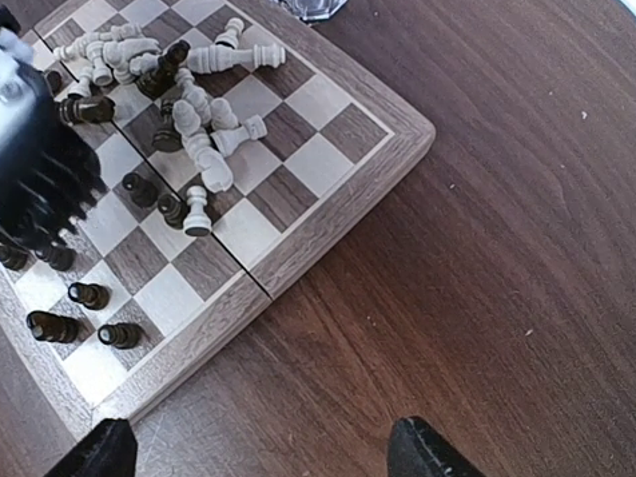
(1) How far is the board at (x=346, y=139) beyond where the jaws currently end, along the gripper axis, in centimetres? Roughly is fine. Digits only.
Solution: 20
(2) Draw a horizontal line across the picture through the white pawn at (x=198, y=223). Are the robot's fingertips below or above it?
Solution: below
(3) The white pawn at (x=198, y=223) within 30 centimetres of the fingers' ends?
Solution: yes
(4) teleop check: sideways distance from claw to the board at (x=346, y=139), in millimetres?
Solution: right: 53
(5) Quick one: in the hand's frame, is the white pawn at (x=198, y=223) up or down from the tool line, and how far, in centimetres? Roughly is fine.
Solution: down: 2
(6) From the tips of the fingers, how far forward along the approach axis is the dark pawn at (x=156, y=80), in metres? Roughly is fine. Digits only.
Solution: 0.22
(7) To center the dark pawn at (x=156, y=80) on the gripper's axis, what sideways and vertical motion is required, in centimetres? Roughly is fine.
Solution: left: 6; up: 5
